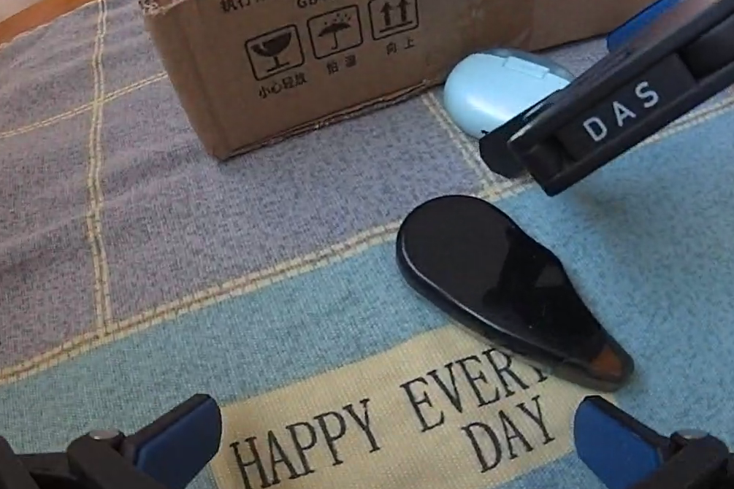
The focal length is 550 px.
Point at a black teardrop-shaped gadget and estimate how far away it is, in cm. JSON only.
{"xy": [462, 253], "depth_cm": 17.3}
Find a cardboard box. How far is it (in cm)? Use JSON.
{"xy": [292, 46], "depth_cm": 18.8}
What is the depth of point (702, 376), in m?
0.15
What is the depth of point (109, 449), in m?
0.08
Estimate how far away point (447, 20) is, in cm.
20.8
